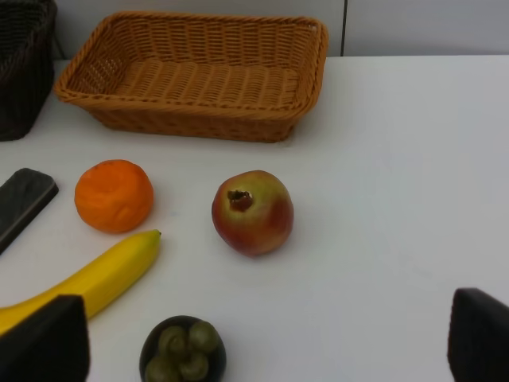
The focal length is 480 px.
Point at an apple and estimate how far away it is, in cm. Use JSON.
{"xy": [252, 212], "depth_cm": 39.7}
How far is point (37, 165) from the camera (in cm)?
56.2
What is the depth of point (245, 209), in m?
0.397
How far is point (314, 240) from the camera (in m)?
0.460
